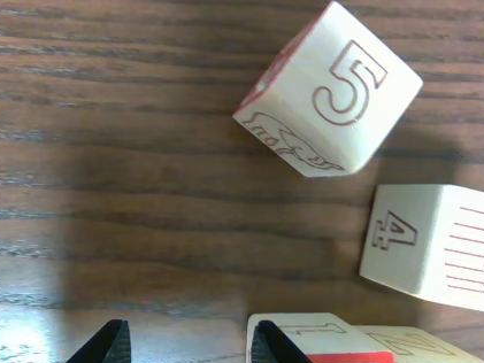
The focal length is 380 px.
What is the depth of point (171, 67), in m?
0.111
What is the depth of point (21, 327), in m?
0.108
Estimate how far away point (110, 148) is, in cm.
10.9
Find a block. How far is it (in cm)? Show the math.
Pixel: (450, 233)
Edges: (435, 301), (460, 187)
Size in the image = √((460 − 435)² + (301 − 187)²) = 117 px
Physical size ≈ 3.0 cm
Depth = focal length × physical size / size in the image = 380 × 3.0 / 117 = 9.7 cm
